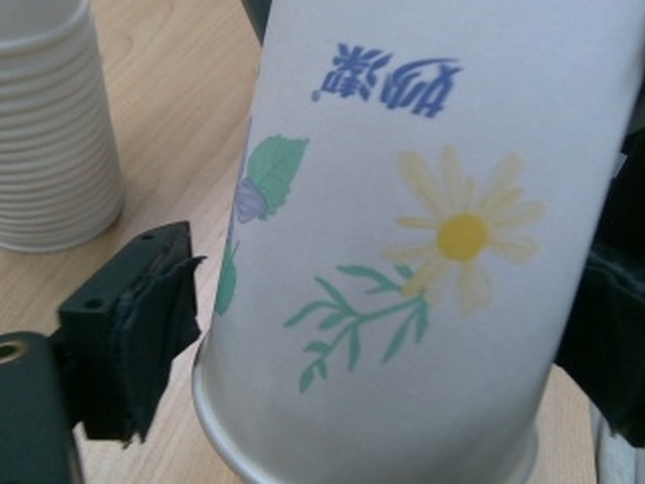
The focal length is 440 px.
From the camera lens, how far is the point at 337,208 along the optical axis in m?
0.064

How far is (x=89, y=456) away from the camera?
15.8cm

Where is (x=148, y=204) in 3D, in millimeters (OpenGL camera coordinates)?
(-95, 20, -235)

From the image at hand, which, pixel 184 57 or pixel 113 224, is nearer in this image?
pixel 113 224

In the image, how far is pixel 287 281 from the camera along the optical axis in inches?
2.64

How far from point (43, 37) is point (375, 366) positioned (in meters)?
0.150

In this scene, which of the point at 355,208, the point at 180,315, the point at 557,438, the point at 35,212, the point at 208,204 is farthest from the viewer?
the point at 208,204

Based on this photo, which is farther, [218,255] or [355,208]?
[218,255]

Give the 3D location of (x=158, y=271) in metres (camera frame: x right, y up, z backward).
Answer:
(-0.030, -0.005, -0.078)

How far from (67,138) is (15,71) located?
1.31 inches

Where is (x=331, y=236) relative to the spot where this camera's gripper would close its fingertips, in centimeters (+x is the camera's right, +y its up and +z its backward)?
(-0.7, 0.7, 4.9)

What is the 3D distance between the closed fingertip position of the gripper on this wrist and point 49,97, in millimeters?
126

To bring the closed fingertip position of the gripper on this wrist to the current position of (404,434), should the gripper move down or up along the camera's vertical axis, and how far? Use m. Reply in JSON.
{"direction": "down", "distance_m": 0.024}

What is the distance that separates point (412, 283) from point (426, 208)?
0.011 metres

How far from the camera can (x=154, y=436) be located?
6.60 inches

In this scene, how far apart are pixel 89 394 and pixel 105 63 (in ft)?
0.989

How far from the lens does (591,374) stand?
0.076 metres

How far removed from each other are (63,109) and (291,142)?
135 mm

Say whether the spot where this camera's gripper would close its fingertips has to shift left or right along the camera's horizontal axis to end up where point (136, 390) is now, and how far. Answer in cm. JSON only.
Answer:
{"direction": "left", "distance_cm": 3.9}

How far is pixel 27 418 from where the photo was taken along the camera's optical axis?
50 mm

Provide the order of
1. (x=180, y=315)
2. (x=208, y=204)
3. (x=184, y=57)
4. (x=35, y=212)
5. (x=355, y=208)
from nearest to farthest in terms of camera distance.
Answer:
1. (x=355, y=208)
2. (x=180, y=315)
3. (x=35, y=212)
4. (x=208, y=204)
5. (x=184, y=57)

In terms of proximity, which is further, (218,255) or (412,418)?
(218,255)

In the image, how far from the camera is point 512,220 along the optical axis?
6.2 cm

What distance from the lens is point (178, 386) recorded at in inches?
7.13

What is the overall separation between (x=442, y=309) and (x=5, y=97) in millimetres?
157

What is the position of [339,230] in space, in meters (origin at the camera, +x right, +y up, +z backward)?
(0.002, 0.002, -0.064)

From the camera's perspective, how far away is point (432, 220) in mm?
62
